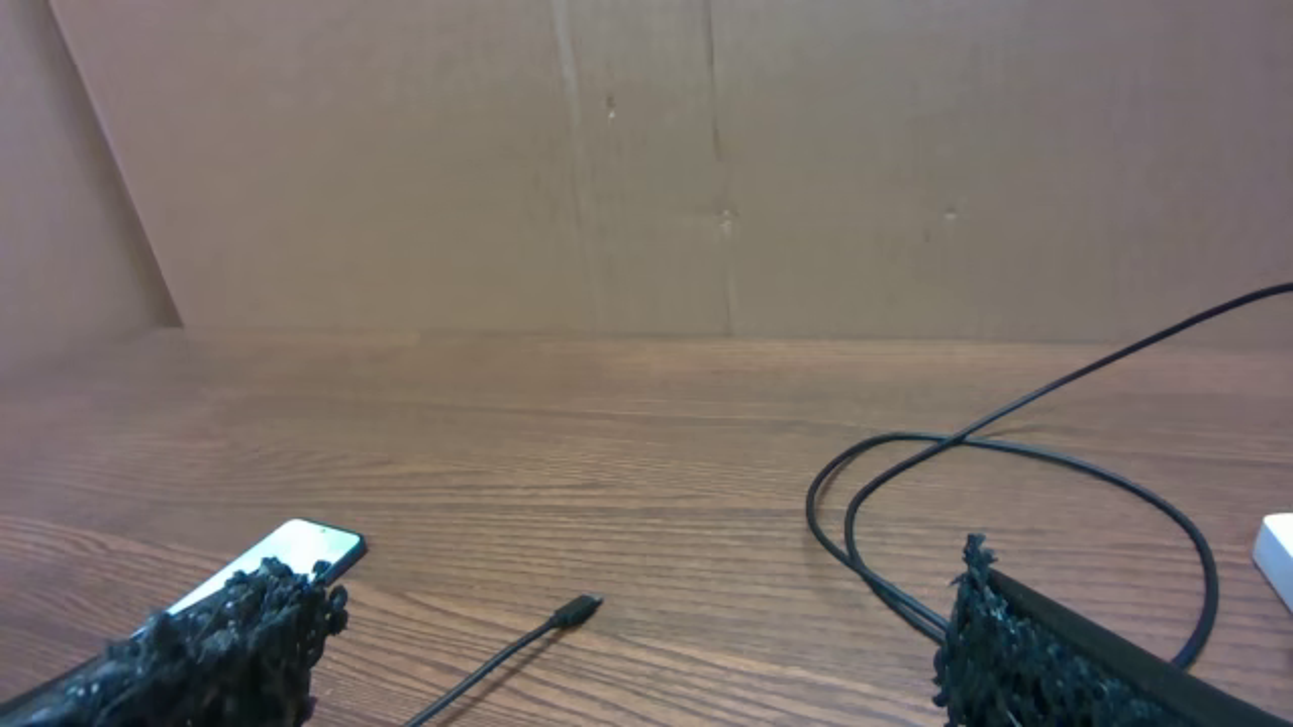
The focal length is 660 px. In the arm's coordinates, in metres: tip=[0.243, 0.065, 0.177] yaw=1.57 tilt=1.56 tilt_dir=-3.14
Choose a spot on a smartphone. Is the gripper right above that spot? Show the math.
Smartphone: at (308, 542)
Spot straight below the gripper: below the picture
Offset right in the picture ~ -0.248 m
Offset up in the picture ~ 0.265 m
Picture right, in the arm's axes = (cos(yaw), sin(yaw)) = (cos(1.57), sin(1.57)) = (0.001, 1.000)
Picture up, in the arm's axes = (-sin(yaw), cos(yaw)) = (-1.000, 0.001)
Move = offset right * picture right + offset up * picture up = -0.248 * (0.001, 1.000) + 0.265 * (-1.000, 0.001) = (-0.265, -0.248) m
Goal = tip + move = (0.243, 0.065) + (-0.265, -0.248) = (-0.022, -0.183) m
Length of the move = sqrt((-0.265)**2 + (-0.248)**2) = 0.363 m
Lined up (within 0.02 m)? 0.363 >= 0.02, so no
